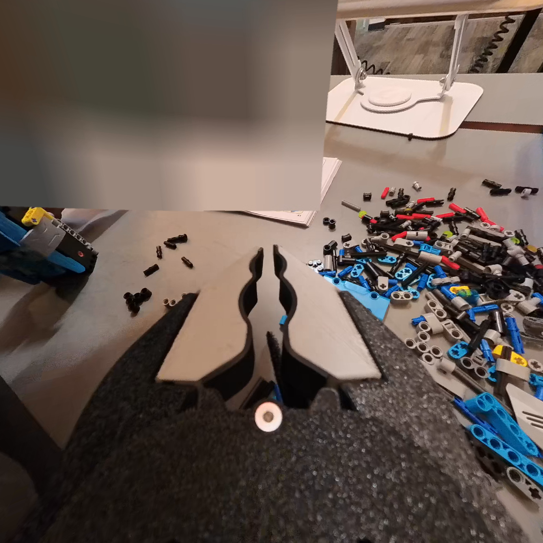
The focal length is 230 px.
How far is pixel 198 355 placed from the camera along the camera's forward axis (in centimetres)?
6.9

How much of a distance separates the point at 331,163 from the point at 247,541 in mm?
335

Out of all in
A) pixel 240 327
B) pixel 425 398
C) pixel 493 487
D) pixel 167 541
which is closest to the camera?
pixel 167 541

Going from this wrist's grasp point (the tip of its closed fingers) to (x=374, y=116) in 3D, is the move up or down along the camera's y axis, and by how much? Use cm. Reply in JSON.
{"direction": "up", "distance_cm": 22.1}

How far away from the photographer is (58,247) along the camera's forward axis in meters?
0.23

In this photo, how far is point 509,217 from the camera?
0.708 ft

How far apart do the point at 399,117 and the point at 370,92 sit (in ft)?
0.31

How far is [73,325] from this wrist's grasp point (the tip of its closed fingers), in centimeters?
22.3

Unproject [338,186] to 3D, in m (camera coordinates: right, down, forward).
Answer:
(0.082, -0.104, 0.280)

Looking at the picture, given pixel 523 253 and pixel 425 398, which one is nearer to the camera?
pixel 425 398

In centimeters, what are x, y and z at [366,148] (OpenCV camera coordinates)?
(13.0, -16.9, 31.3)

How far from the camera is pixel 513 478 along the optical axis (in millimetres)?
121

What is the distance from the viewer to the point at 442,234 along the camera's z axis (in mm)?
211

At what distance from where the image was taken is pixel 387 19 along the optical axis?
2663 millimetres

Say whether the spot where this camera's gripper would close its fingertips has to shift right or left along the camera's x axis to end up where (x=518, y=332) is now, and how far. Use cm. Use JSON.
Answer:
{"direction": "right", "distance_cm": 16.8}

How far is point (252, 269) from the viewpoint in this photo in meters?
0.11

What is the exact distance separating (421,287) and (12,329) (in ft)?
1.31

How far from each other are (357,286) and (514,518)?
0.482ft

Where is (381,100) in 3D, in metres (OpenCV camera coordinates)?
(0.171, -0.267, 0.356)

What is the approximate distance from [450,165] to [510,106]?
159 mm

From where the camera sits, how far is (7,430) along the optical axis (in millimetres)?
166

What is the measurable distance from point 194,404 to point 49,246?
256mm

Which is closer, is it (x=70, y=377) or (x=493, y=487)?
(x=493, y=487)

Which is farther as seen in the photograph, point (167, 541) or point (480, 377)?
point (480, 377)

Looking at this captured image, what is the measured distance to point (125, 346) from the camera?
0.677ft

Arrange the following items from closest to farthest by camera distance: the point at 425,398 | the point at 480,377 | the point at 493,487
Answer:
the point at 425,398 → the point at 493,487 → the point at 480,377

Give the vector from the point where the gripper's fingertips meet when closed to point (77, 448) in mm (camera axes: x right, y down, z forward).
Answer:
(-42, 54, -102)
